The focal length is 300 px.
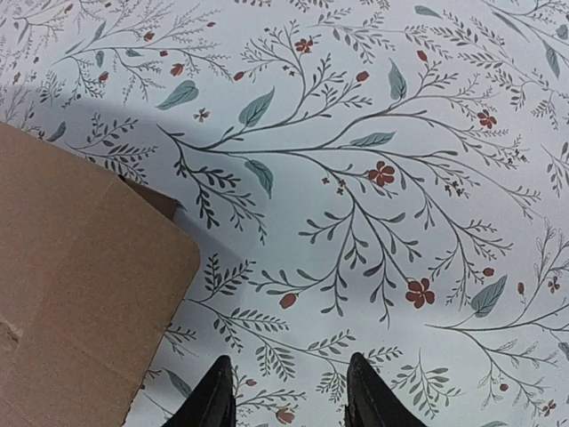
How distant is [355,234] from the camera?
17.5 cm

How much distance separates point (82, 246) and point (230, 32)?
0.602 feet

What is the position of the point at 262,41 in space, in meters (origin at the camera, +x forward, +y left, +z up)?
(0.197, 0.017, 0.124)

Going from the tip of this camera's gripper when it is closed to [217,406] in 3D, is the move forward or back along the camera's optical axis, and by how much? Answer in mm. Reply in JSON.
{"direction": "back", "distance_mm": 22}

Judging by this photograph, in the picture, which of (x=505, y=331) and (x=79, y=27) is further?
(x=79, y=27)

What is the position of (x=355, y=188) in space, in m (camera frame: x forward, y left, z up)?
(0.178, -0.041, 0.014)

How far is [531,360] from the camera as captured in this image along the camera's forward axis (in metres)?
0.148

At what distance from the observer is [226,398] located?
8.3 cm

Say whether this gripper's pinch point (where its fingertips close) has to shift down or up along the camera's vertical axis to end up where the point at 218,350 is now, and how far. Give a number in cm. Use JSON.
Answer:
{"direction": "down", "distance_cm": 3.6}

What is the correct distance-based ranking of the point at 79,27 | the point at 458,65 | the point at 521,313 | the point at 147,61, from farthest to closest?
1. the point at 79,27
2. the point at 147,61
3. the point at 458,65
4. the point at 521,313

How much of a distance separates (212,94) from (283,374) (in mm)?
190

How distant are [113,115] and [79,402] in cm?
20.3

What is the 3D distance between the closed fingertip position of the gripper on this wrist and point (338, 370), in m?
0.090

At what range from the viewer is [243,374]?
172mm

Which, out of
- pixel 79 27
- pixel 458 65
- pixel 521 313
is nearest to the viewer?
pixel 521 313

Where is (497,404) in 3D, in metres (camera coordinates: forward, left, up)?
(0.147, -0.149, -0.135)

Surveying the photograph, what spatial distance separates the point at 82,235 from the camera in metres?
0.114

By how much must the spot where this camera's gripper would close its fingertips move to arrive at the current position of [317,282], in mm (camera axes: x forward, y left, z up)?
(81, -17, 11)

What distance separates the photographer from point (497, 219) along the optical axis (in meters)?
0.164

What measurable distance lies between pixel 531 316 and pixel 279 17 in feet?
0.930

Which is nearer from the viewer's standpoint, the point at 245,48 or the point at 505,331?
the point at 505,331

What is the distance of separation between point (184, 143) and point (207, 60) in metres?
0.068

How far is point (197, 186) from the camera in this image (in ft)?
0.623

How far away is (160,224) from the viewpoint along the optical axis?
123 millimetres

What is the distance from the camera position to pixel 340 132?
18.3 centimetres

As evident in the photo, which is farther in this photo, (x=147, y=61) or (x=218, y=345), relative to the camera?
(x=147, y=61)

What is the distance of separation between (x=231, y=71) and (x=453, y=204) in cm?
17.3
